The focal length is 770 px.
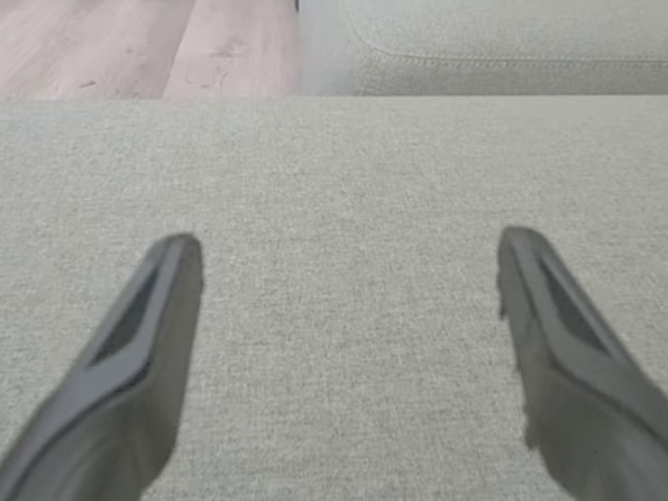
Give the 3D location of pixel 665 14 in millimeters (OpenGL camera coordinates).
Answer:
(341, 242, -755)

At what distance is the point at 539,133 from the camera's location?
0.444m

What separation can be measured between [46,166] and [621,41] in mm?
559

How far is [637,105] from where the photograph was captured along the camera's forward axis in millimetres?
504

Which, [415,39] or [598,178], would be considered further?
[415,39]

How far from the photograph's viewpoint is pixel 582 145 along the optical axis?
431mm

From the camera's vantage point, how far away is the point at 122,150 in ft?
1.377

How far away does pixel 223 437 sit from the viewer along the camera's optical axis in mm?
253

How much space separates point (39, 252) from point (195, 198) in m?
0.076

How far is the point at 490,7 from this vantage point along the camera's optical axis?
75.2 centimetres

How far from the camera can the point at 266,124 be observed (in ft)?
1.491

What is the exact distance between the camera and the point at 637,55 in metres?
0.711

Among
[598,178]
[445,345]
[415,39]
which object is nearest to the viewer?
[445,345]

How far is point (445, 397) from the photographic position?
26.7 centimetres

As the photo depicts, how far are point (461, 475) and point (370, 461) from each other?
0.094 feet

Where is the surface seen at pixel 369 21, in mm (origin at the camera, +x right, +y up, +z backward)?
(36, 236, -765)

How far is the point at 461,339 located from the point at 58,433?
0.229 metres

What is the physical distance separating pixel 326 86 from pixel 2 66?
40.10 inches

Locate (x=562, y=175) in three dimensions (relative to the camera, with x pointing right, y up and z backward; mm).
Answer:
(119, 39, -392)

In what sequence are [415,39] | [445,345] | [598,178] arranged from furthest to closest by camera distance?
[415,39] > [598,178] > [445,345]

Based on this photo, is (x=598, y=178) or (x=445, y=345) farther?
(x=598, y=178)

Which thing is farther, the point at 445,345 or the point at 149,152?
the point at 149,152

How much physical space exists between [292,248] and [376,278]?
0.136ft
